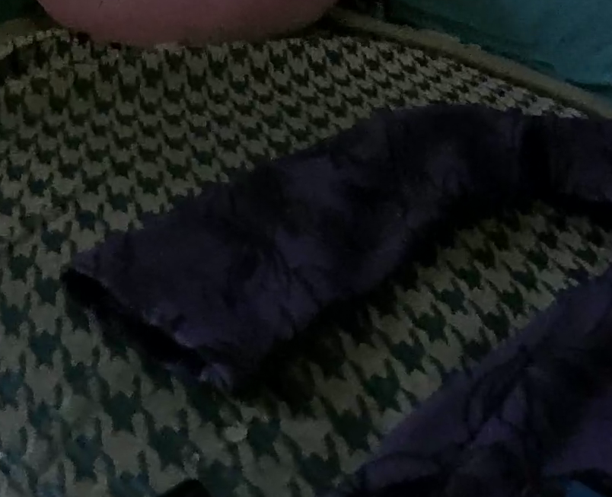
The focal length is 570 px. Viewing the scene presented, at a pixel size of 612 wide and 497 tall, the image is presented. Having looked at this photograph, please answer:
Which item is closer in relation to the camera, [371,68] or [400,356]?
[400,356]

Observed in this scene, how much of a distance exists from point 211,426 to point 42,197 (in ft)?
0.562

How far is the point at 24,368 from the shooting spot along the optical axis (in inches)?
8.12

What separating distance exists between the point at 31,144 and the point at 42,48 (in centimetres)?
14.3

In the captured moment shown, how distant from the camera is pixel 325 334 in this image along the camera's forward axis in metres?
0.226

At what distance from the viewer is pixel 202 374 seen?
0.642ft

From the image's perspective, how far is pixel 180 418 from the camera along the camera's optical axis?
192 mm

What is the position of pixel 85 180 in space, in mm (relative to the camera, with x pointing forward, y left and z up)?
(301, 123, 42)

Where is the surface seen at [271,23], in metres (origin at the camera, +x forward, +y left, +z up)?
(0.441, 0.033, 0.185)

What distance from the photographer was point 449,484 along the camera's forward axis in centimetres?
16.7

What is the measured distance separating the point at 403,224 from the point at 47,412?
18.0cm

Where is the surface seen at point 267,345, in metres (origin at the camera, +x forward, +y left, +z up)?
(0.203, 0.014, -0.034)

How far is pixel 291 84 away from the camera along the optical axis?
16.80 inches

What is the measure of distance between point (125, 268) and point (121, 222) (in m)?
0.059

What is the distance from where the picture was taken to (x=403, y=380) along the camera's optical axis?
0.212m

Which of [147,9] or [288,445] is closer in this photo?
[288,445]

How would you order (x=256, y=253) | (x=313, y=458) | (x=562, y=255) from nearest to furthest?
(x=313, y=458) → (x=256, y=253) → (x=562, y=255)

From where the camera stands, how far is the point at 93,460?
18.0 cm

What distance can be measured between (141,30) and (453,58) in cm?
27.9

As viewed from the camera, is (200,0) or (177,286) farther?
(200,0)

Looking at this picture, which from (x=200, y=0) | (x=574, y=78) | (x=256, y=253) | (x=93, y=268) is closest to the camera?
(x=93, y=268)

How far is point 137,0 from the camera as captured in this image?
1.421 ft

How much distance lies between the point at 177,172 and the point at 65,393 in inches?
6.06
